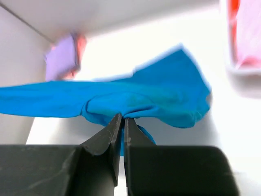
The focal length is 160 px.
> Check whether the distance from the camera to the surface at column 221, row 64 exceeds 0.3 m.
Yes
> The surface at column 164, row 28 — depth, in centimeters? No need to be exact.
63 cm
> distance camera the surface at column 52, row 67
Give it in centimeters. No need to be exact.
84 cm
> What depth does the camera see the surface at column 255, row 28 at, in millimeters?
403 mm
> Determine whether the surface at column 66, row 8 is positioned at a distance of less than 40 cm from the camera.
No
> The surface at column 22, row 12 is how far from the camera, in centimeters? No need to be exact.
76 cm
